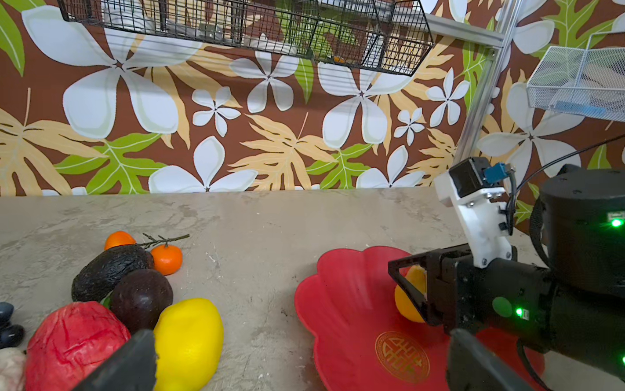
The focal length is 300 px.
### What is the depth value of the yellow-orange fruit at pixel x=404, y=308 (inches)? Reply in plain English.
Roughly 13.7 inches.

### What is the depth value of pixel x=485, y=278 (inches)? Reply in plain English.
Roughly 10.4 inches.

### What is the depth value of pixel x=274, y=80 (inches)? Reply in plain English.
Roughly 24.3 inches.

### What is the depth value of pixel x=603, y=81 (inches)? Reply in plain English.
Roughly 23.9 inches.

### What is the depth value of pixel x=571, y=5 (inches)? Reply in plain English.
Roughly 25.7 inches.

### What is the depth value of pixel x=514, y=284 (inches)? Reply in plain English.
Roughly 9.6 inches.

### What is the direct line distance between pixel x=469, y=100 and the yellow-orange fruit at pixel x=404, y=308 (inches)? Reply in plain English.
roughly 27.8 inches

